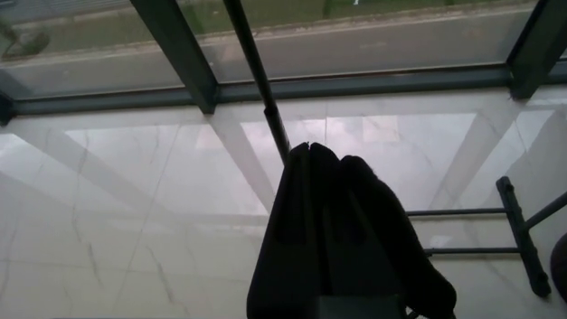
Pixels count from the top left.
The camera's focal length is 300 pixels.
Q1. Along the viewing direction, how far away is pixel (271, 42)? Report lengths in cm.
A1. Around 136.8 cm.

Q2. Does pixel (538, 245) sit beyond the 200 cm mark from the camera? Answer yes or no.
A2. no

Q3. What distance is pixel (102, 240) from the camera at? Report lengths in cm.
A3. Depth: 130.3 cm.

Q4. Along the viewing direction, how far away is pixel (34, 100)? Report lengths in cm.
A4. Estimated at 187.0 cm.

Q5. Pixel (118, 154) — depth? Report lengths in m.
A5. The depth is 1.538 m.

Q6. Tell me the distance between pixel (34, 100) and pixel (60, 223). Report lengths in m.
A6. 0.983 m

